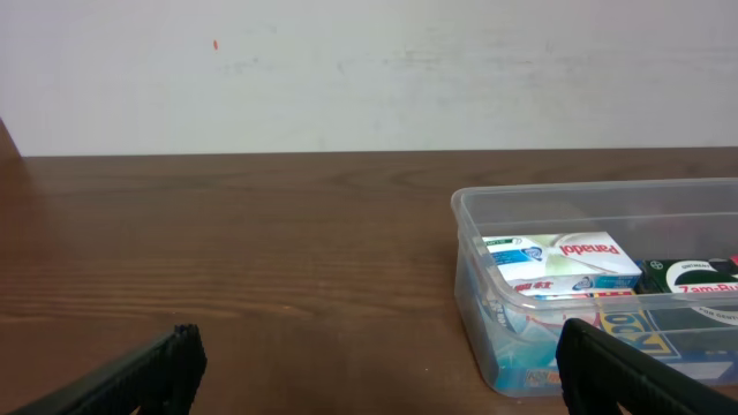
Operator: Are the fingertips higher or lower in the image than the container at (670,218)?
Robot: Lower.
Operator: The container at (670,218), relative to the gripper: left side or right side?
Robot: Right.
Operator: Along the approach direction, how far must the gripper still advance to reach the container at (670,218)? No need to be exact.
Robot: Around 9 inches.
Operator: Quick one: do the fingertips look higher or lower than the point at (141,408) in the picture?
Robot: Higher.
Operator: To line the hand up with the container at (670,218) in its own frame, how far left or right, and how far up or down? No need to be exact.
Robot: 10 inches to the right, 3 inches down.
